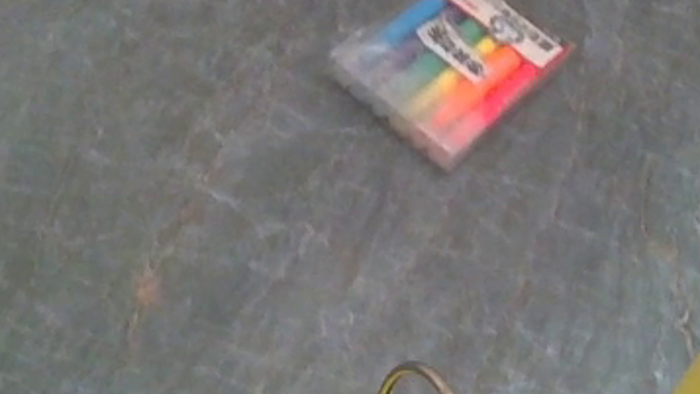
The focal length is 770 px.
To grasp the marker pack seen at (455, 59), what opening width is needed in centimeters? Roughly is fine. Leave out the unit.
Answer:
9
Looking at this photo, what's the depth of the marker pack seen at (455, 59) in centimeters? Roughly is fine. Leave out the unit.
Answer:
46
